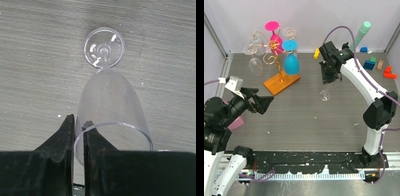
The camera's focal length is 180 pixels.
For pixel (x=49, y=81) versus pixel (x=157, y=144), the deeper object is pixel (x=157, y=144).
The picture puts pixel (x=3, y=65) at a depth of 311 mm.
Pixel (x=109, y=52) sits 300 mm from the camera.
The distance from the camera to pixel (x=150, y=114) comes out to 352 mm.
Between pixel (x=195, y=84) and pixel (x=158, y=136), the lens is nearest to pixel (x=195, y=84).
